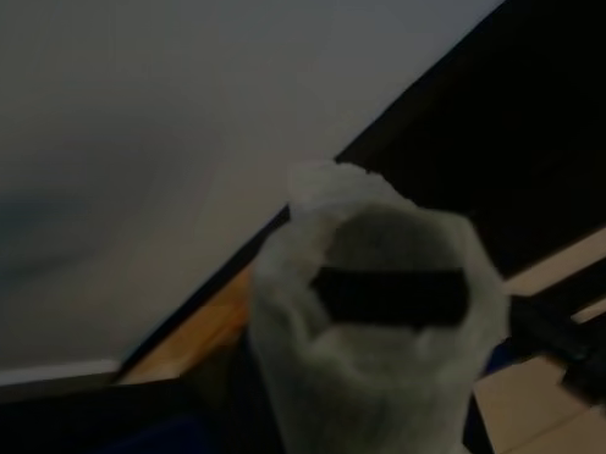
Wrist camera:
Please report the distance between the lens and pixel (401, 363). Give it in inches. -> 3.2 in
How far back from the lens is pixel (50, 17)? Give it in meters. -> 0.218 m
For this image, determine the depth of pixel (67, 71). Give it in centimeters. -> 24.7 cm
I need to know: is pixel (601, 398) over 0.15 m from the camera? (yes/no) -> Yes
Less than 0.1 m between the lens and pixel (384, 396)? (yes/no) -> Yes
